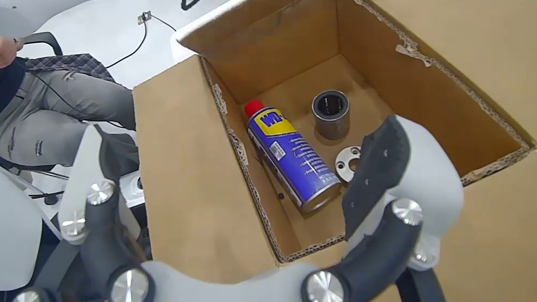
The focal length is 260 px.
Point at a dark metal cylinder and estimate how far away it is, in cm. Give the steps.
Position in the image: (331, 105)
Edge pixels: (314, 115), (349, 115)
Apparent size = 349 - 314 = 35 px
Physical size ~ 4.7 cm
Depth = focal length * physical size / apparent size = 260 * 4.7 / 35 = 34.9 cm
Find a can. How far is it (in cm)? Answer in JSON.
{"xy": [304, 175], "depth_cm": 33.6}
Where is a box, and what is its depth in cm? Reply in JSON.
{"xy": [419, 34], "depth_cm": 27.0}
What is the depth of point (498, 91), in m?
0.213
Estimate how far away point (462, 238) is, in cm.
18.2
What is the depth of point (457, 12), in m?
0.263
